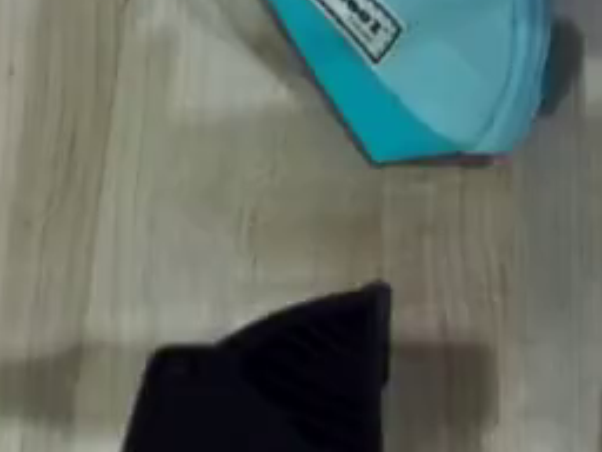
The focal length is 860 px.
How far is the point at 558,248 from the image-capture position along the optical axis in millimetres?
289

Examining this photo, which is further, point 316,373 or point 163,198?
point 163,198

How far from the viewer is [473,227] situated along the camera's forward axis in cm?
29.0

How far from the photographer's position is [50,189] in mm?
289

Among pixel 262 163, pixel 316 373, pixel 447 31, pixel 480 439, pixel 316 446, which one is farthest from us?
pixel 262 163

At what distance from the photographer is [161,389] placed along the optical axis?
0.489 ft

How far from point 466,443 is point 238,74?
14.7 centimetres

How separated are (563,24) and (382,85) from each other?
0.279 ft

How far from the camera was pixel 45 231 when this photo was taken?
0.29 meters

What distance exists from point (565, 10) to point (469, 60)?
88 millimetres

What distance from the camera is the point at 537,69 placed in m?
0.24

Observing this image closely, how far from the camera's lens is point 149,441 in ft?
0.45

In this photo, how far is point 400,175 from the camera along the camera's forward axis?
29.4 cm

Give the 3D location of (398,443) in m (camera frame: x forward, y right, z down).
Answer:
(0.271, 0.031, 0.070)

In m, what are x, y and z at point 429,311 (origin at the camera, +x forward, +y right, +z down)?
(0.282, 0.043, 0.029)

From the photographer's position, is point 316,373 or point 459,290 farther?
point 459,290

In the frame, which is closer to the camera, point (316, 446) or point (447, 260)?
point (316, 446)

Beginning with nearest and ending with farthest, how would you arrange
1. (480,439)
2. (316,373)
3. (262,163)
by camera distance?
(316,373) → (480,439) → (262,163)

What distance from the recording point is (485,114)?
253 mm

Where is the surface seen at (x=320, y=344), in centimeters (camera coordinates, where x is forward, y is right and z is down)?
(16.4, 0.4, 2.3)

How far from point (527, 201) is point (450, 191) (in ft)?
0.09

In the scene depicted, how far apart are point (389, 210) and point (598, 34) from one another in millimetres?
105
